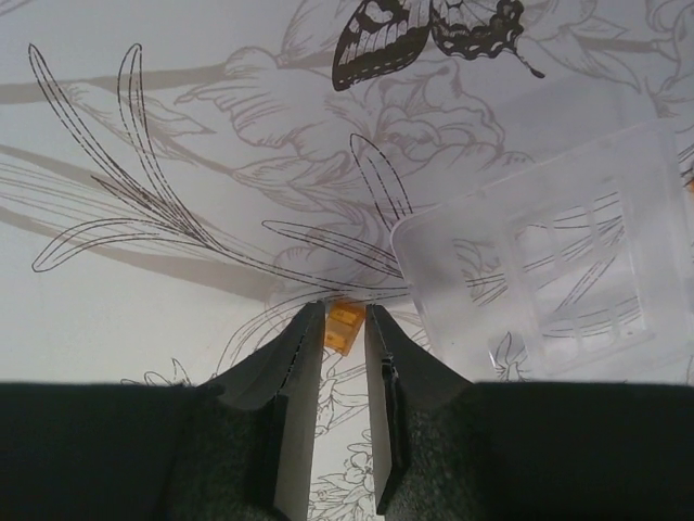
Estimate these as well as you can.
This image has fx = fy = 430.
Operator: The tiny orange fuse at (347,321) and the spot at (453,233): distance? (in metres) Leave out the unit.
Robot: 0.049
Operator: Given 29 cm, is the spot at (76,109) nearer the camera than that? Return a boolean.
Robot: true
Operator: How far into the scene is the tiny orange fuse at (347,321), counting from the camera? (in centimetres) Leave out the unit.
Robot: 15.4
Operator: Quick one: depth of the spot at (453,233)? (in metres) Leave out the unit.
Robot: 0.150
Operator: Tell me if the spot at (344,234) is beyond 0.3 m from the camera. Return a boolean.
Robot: false
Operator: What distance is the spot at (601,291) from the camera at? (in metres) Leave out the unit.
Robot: 0.160
